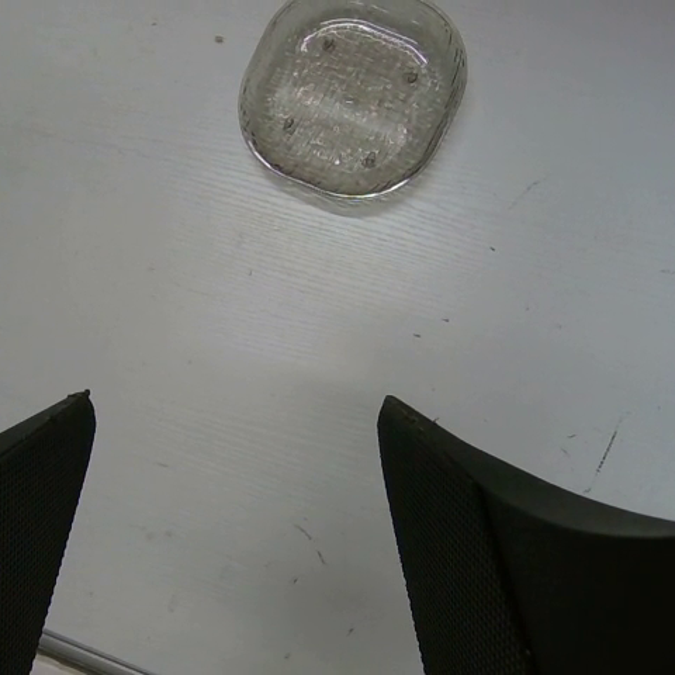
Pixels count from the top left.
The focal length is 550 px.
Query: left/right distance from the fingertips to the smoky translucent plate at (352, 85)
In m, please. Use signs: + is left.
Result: -0.072
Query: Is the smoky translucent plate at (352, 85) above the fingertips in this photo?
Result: yes
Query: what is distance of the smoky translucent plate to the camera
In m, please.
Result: 0.393
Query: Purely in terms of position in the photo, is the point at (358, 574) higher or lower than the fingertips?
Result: lower
